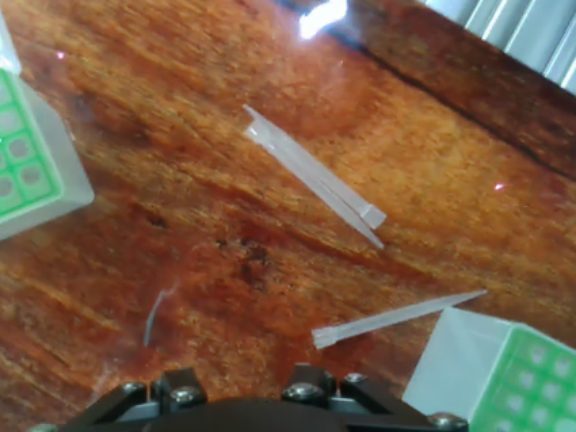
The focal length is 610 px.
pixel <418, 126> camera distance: 524 millimetres
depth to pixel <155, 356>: 494 millimetres
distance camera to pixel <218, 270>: 501 millimetres
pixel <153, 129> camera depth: 498 millimetres
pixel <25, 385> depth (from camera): 481 millimetres
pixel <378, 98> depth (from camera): 520 millimetres
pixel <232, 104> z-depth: 506 millimetres
